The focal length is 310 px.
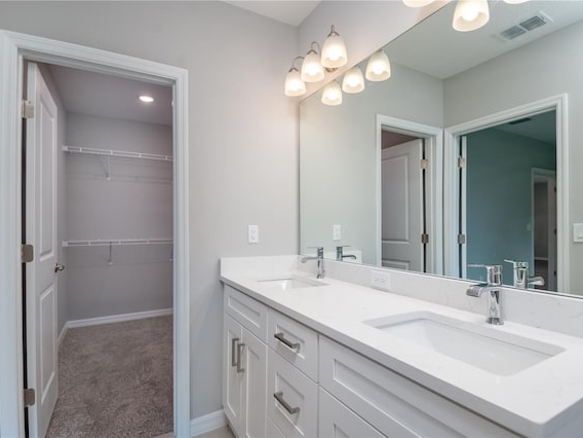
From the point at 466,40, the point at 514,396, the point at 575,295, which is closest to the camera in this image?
the point at 514,396

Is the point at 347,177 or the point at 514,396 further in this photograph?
the point at 347,177

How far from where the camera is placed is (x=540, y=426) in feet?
1.54

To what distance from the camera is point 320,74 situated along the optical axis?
6.03ft

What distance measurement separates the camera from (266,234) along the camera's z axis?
2.04 metres

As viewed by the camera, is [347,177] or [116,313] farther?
[116,313]

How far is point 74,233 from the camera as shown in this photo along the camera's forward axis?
3.57 meters

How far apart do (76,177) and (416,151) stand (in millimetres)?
3735

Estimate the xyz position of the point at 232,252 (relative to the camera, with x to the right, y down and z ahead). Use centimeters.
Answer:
(-37, 21, 193)

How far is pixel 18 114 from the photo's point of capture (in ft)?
4.85

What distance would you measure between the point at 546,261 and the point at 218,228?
60.9 inches

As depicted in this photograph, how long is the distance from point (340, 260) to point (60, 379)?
2375 mm

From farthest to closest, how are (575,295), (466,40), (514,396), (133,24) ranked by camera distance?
(133,24) → (466,40) → (575,295) → (514,396)

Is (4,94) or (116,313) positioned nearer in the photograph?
(4,94)

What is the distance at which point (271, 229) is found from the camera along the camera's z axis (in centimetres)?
206

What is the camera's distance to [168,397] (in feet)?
7.08

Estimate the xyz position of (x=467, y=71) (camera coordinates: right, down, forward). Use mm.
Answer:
(685, -573, 1207)

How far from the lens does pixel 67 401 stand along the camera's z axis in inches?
82.7

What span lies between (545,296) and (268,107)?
1.75 metres

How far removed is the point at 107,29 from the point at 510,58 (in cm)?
185

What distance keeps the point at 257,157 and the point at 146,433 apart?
1767mm

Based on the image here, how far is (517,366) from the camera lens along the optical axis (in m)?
0.84

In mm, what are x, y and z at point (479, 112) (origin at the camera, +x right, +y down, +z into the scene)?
(710, -401, 1170)
